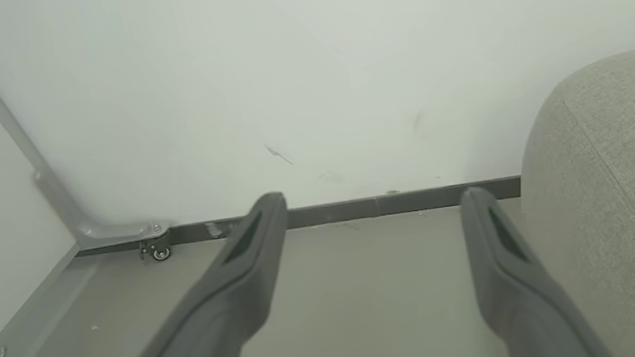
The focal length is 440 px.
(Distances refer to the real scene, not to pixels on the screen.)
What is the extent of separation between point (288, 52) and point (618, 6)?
1.642ft

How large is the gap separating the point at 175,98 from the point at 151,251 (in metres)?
0.355

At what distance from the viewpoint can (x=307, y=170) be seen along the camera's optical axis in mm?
883

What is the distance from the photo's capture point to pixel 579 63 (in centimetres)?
68.4

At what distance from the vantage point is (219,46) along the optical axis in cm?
78.1

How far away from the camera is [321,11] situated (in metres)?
0.718

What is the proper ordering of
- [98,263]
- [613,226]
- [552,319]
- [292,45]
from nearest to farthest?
[552,319], [613,226], [292,45], [98,263]

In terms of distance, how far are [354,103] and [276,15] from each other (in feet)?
0.616

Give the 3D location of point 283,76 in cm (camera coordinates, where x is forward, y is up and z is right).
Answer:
(78.8, 17.4, -5.6)

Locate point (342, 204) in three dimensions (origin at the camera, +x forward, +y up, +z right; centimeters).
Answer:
(91.1, -5.3, 5.3)

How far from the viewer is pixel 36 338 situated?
0.872m

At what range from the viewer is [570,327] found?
0.228 ft

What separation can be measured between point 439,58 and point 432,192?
0.261 m

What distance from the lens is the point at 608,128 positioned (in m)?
0.349

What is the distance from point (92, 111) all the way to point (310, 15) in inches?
18.43

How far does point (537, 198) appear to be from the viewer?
1.440ft

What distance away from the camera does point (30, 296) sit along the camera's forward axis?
0.875 metres

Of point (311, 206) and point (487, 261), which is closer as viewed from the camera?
point (487, 261)

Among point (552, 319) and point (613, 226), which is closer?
point (552, 319)

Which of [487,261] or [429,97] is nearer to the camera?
[487,261]

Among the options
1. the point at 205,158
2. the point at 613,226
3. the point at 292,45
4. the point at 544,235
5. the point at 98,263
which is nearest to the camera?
the point at 613,226

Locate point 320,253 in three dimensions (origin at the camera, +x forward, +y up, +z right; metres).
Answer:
(0.882, -0.151, 0.006)

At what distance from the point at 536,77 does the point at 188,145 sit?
64.2cm
